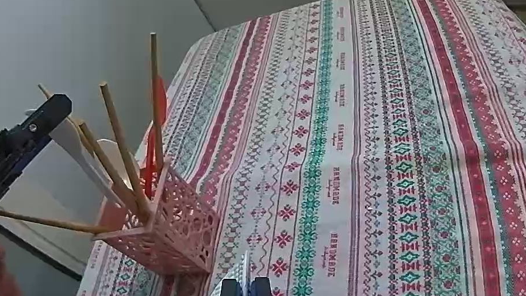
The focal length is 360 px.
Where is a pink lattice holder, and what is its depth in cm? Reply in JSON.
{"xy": [176, 239], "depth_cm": 31.6}
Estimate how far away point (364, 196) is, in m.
0.32
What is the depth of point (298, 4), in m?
0.99
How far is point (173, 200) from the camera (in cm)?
31.5
